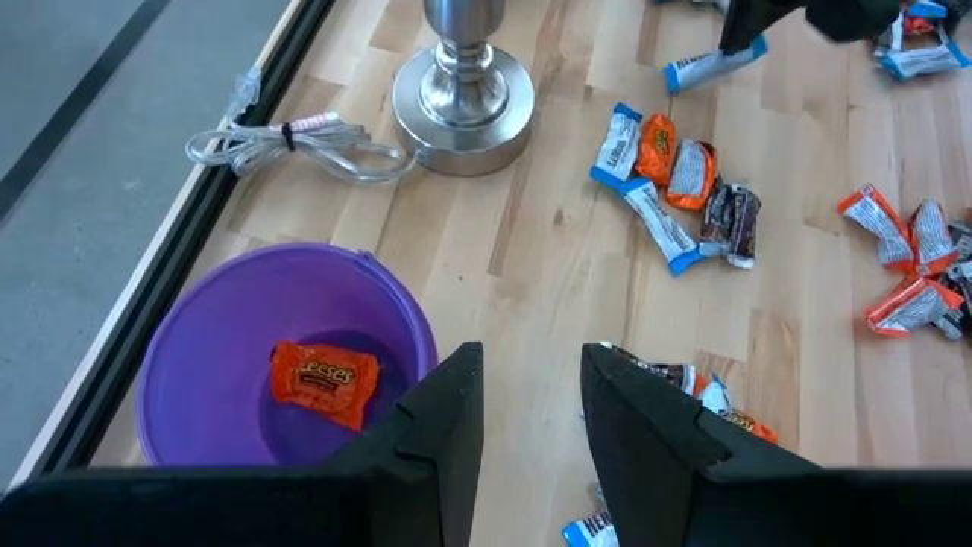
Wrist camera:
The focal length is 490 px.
How far do I shift left or right to line up with the purple cup at pixel (199, 325)? (in metres) Just the number. Count left as positive. -> +0.176
In the approach direction, what's the distance between the fingertips and the purple cup at pixel (199, 325)? (in metres) Just the number. -> 0.155
